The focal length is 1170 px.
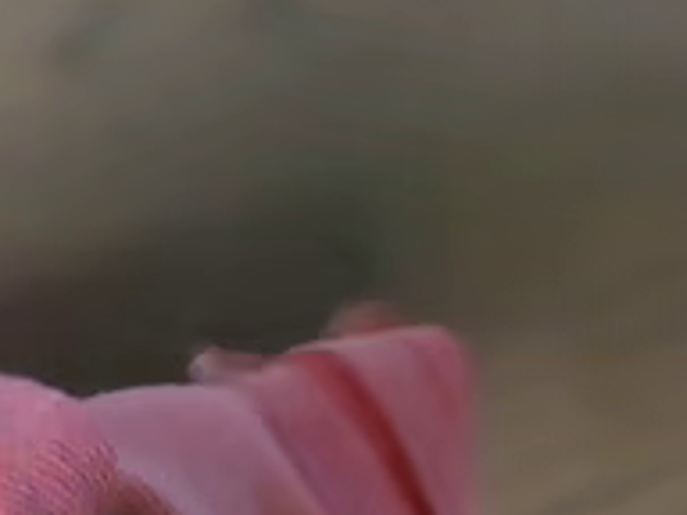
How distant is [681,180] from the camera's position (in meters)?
0.503

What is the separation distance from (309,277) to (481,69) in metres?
0.119

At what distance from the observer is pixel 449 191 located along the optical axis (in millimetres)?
497

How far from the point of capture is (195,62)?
0.519 m

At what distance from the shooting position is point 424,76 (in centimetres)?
51.9

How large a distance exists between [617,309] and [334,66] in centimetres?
15.0

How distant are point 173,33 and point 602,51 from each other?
0.591 ft

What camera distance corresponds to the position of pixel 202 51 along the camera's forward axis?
0.522 m

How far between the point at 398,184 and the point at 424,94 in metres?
0.044

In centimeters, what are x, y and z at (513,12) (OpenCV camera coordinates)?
(7.0, -10.6, 53.3)

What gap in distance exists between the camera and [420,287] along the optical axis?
48.1cm

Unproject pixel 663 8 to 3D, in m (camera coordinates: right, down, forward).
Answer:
(0.129, -0.106, 0.535)

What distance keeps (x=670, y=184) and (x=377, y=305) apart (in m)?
0.124

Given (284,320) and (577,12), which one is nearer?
(284,320)

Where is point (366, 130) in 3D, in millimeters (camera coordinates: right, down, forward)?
(8, -54, 508)

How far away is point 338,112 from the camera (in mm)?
511

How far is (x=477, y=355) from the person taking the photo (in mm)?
471

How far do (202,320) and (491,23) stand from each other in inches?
7.18

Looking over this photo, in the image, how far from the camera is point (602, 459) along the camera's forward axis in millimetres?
458
